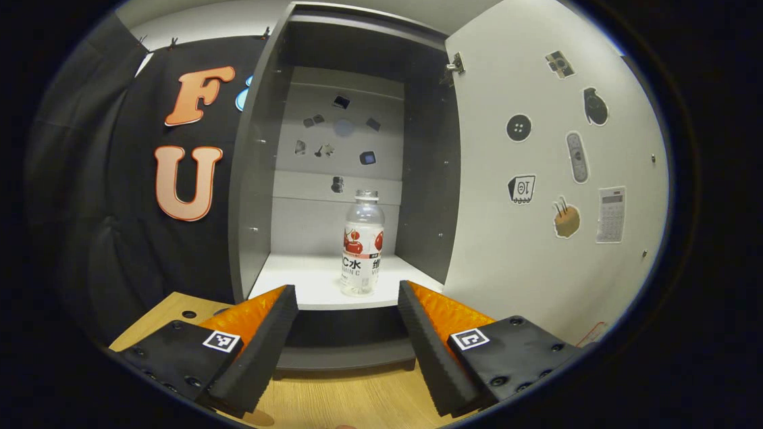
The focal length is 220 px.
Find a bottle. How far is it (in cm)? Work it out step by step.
Location: (361, 244)
Endpoints: (343, 241), (383, 245)
Apparent span = sqrt((383 - 343)^2 + (245 - 241)^2) = 40 px
Physical span ≈ 6.4 cm
Depth = focal length * physical span / apparent span = 220 * 6.4 / 40 = 35.2 cm
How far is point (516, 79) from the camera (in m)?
0.215
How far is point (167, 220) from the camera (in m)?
0.605
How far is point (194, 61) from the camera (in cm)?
63.4
